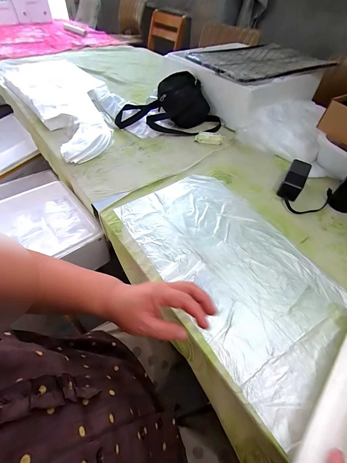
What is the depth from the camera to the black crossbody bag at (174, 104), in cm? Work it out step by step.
Opposite edges: (114, 120), (220, 120)
Physical size across the view ≈ 38.1 cm
Apparent size = 220 - 114 = 106 px
Focal length ≈ 220 px
Distance from the camera = focal length · physical size / apparent size = 220 · 38.1 / 106 = 79.1 cm
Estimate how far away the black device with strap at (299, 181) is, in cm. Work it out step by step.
Opposite edges: (290, 165), (324, 207)
Physical size across the view ≈ 14.8 cm
Apparent size = √((324 - 290)² + (207 - 165)²) = 54 px
Distance from the camera = focal length · physical size / apparent size = 220 · 14.8 / 54 = 60.3 cm
